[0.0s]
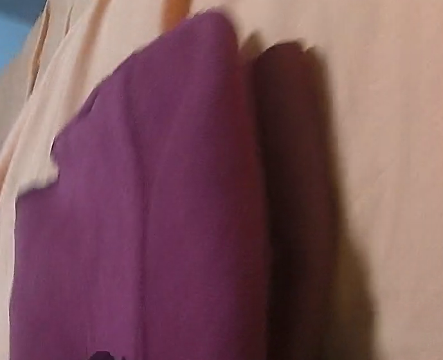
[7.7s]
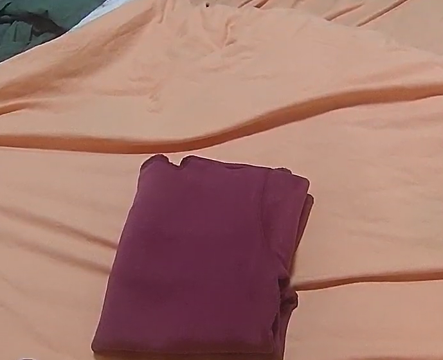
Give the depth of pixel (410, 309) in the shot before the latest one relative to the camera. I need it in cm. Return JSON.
{"estimate_cm": 11.7}
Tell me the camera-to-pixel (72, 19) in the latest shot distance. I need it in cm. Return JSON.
{"estimate_cm": 125.7}
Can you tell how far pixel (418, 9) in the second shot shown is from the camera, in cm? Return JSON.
{"estimate_cm": 109.3}
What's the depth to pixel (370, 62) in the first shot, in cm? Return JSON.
{"estimate_cm": 15.1}
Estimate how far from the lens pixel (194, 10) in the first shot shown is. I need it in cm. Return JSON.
{"estimate_cm": 26.1}
